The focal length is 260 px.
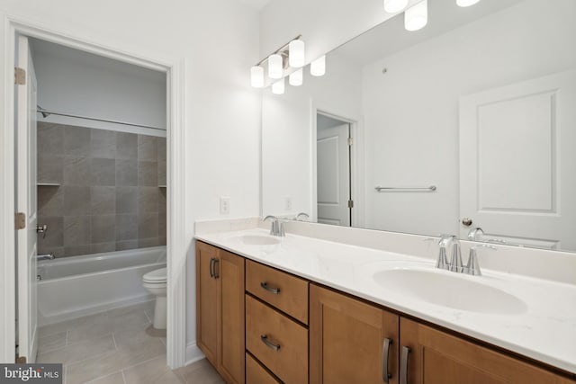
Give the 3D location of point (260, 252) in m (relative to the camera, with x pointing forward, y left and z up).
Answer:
(1.29, 0.14, -0.30)

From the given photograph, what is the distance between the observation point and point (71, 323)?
2244 millimetres

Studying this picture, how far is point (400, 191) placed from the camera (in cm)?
129

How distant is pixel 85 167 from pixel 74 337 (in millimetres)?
1796

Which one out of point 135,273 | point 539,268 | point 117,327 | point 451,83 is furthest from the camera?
point 135,273

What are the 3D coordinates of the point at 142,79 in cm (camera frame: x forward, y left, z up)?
(321, 180, 139)

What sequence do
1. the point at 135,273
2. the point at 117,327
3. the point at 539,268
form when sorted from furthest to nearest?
the point at 135,273 > the point at 117,327 > the point at 539,268

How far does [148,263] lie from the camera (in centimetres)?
319

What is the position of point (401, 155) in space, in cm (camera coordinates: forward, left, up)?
(128, -56, 18)

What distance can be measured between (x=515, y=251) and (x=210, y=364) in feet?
5.99

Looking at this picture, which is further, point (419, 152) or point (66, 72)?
point (66, 72)

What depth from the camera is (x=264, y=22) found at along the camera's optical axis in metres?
2.11

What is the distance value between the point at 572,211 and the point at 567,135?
0.25 m

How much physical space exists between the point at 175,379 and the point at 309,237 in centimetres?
119

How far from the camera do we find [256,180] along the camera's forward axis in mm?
2125

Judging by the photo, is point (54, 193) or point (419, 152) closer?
point (419, 152)

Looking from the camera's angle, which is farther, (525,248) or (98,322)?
(98,322)

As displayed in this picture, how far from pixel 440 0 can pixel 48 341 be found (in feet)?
10.8

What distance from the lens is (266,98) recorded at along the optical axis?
2.11 m

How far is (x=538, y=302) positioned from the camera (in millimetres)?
695

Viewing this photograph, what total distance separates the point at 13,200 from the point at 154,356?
1.30m

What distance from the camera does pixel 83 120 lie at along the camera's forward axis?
2.89 meters

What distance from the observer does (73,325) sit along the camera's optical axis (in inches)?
86.5
